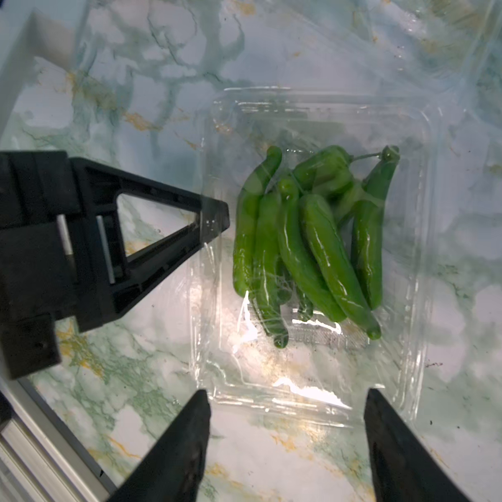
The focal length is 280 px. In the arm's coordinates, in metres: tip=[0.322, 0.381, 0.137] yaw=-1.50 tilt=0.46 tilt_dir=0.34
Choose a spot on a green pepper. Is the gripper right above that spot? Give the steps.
Green pepper: at (256, 183)
Spot straight below the gripper: (297, 320)
Offset right in the picture ≈ -0.027 m
Offset up in the picture ≈ 0.087 m
Picture right, in the arm's axes = (cos(yaw), sin(yaw)) = (cos(-1.50), sin(-1.50)) = (0.071, -0.997)
Picture up, in the arm's axes = (-sin(yaw), cos(yaw)) = (0.997, 0.071)
Move = offset right * picture right + offset up * picture up = -0.027 * (0.071, -0.997) + 0.087 * (0.997, 0.071) = (0.085, 0.033) m
Target = tip + move = (0.322, 0.381) + (0.085, 0.033) = (0.407, 0.414) m
Distance to move = sqrt(0.085^2 + 0.033^2) = 0.091 m
Lined up (within 0.02 m)? 0.091 >= 0.02, so no
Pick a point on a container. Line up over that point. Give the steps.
Container: at (309, 380)
Spot straight below the gripper: (297, 320)
Offset right in the picture ≈ 0.009 m
Offset up in the picture ≈ -0.050 m
Picture right, in the arm's axes = (cos(yaw), sin(yaw)) = (cos(-1.50), sin(-1.50)) = (0.071, -0.997)
Picture up, in the arm's axes = (-sin(yaw), cos(yaw)) = (0.997, 0.071)
Move = offset right * picture right + offset up * picture up = 0.009 * (0.071, -0.997) + (-0.050) * (0.997, 0.071) = (-0.049, -0.013) m
Target = tip + move = (0.322, 0.381) + (-0.049, -0.013) = (0.273, 0.368) m
Distance to move = sqrt((-0.049)^2 + (-0.013)^2) = 0.051 m
Lined up to begin with (within 0.02 m)? 0.051 >= 0.02, so no
